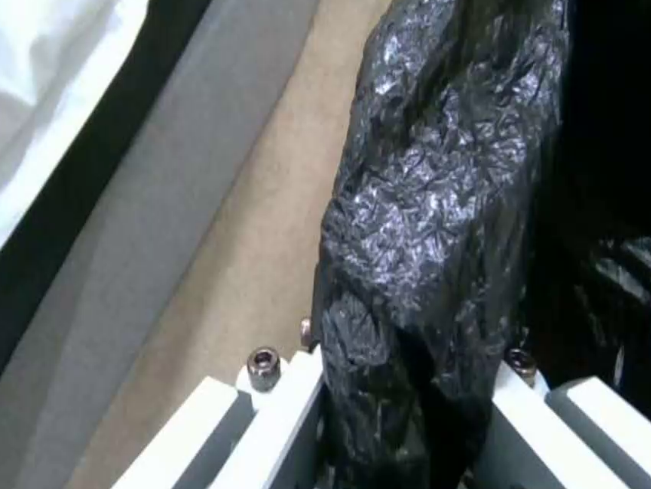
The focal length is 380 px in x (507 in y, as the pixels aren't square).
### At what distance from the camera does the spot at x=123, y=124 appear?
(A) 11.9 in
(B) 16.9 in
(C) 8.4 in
(B) 16.9 in

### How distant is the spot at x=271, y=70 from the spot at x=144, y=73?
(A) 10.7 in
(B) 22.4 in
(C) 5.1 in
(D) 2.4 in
(A) 10.7 in

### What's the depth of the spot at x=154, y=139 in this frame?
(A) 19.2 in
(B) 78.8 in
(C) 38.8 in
(A) 19.2 in

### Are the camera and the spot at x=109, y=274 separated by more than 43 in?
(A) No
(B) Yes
(A) No

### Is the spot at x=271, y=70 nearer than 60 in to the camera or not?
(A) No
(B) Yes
(B) Yes

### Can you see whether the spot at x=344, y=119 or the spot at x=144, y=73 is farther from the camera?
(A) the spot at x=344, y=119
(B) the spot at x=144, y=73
(A) the spot at x=344, y=119

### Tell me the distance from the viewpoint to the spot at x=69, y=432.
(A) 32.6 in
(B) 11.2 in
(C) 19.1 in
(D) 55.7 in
(C) 19.1 in

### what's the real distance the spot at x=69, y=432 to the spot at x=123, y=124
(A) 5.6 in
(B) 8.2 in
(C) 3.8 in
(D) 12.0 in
(D) 12.0 in

